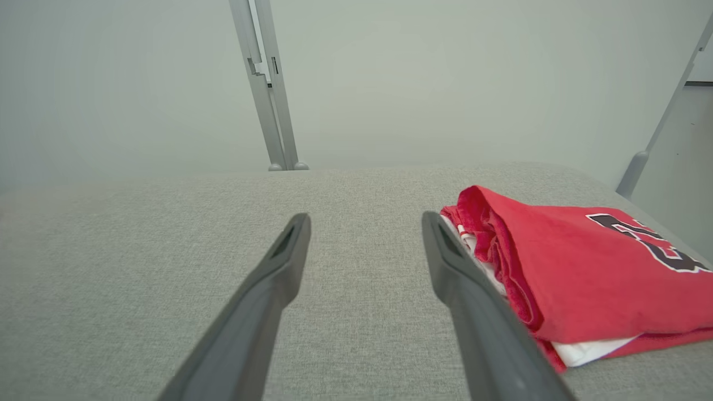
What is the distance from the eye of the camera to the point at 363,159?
75.7 centimetres

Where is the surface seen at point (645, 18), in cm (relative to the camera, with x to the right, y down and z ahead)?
(62.7, -39.3, 56.3)

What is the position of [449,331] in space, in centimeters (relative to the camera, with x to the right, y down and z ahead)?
(6.9, 9.8, 21.0)

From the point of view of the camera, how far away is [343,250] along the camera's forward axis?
10.99 inches

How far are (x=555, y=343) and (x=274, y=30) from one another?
0.690 m

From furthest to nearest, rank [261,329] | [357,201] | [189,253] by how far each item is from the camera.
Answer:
[357,201]
[189,253]
[261,329]

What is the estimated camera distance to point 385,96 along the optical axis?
665 mm

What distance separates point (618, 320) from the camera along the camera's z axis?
0.189 m

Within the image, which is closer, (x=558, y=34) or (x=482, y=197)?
(x=482, y=197)

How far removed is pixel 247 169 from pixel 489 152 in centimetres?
66.0

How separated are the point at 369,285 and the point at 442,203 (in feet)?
0.510

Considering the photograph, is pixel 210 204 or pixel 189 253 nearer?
pixel 189 253

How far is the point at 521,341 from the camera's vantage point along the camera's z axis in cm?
6.1

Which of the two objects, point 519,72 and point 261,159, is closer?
point 519,72

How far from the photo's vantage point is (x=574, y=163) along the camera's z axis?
757 mm

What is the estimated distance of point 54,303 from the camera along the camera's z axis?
0.786ft

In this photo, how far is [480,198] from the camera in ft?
0.870

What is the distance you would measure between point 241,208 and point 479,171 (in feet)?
1.130

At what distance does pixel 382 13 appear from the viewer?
571 millimetres

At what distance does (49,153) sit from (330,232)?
0.981 metres

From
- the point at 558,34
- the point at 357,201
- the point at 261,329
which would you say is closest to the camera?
the point at 261,329

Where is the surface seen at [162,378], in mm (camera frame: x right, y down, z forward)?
(-135, 124, 188)

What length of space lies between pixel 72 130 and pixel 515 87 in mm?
1149
